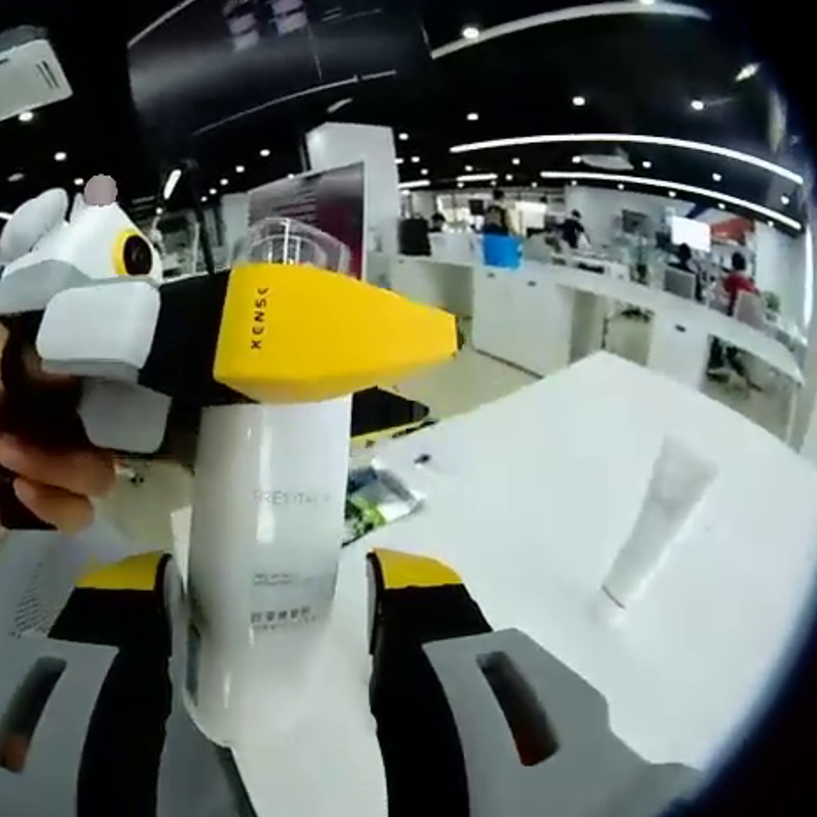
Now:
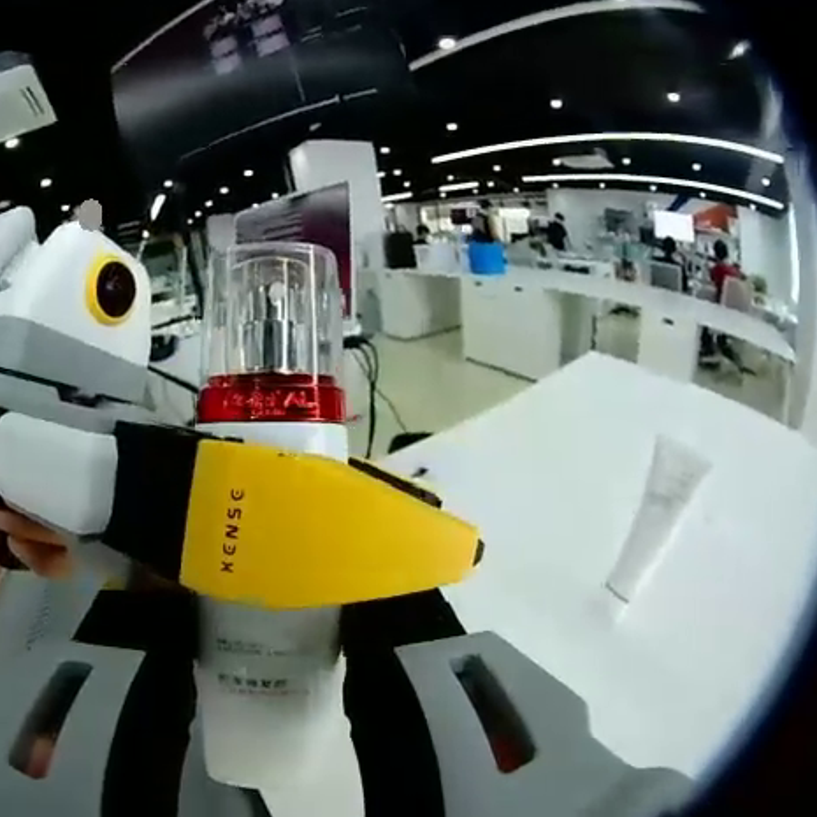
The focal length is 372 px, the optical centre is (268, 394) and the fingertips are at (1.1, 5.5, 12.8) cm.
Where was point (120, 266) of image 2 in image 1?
[140, 240]
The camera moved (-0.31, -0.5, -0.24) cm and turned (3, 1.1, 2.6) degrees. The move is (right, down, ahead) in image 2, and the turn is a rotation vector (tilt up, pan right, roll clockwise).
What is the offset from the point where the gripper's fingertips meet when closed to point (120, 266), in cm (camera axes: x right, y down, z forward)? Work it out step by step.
Match in image 1: (140, 240)
Lens distortion: too large to triangulate
Depth by eye ≈ 13.5 cm
Right of the camera ≈ -6.0 cm
Down from the camera ≈ -5.2 cm
Offset = (right, down, depth) - fingertips = (-6.0, -5.2, 13.5) - (1.1, 5.5, 12.8) = (-7.1, -10.7, 0.7) cm
Between the fingers? no
